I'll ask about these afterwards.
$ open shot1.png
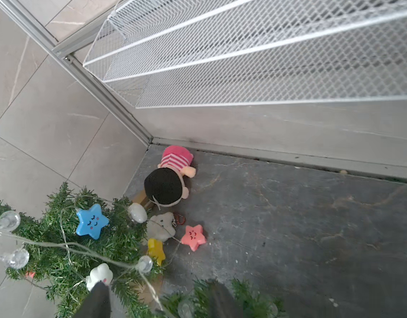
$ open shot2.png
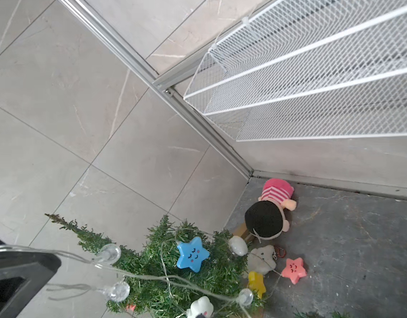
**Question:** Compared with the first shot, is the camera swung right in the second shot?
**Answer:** no

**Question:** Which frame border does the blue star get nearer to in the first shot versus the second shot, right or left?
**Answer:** left

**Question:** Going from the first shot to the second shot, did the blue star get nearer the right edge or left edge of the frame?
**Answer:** right edge

